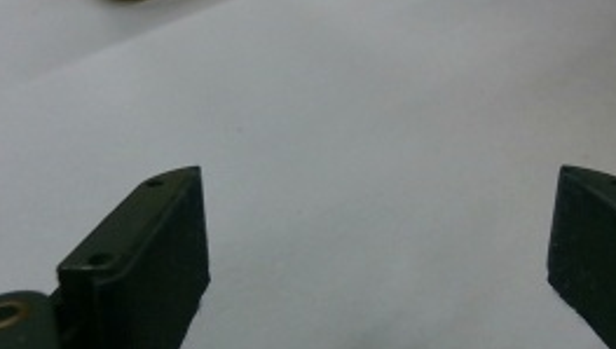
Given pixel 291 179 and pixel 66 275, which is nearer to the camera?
pixel 66 275

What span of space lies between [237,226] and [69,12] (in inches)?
7.21

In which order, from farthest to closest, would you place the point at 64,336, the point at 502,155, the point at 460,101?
the point at 460,101, the point at 502,155, the point at 64,336

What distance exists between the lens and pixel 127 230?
3.04 inches

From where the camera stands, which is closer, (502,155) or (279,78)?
(502,155)

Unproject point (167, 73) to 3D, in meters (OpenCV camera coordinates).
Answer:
(-0.064, -0.046, 0.236)

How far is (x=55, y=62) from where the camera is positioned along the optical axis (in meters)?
0.25

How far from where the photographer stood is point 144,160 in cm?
20.0

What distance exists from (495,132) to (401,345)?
0.09 meters

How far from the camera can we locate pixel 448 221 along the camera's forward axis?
167 millimetres

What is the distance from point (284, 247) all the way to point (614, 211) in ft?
0.35

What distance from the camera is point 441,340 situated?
5.56 inches

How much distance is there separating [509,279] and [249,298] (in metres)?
0.08

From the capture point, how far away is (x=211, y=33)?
10.03 inches

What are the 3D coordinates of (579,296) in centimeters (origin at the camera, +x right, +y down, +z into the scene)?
(4.8, 2.2, 8.8)

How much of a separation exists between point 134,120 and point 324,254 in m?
0.10

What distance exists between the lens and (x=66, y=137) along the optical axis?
0.21 metres

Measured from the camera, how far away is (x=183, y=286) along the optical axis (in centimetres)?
9.0

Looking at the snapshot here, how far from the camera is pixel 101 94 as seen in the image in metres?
0.23

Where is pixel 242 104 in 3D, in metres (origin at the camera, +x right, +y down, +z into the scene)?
(-0.027, -0.030, 0.217)

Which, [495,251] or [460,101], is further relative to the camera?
[460,101]

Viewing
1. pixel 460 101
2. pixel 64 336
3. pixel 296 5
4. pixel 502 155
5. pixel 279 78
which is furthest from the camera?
pixel 296 5
